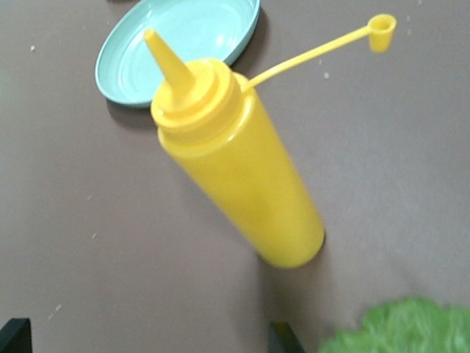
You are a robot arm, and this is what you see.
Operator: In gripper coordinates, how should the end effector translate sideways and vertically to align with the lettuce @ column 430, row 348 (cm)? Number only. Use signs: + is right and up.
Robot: [13.7, -2.8]
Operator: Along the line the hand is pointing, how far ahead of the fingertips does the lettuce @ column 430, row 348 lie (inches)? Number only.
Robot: 1.3
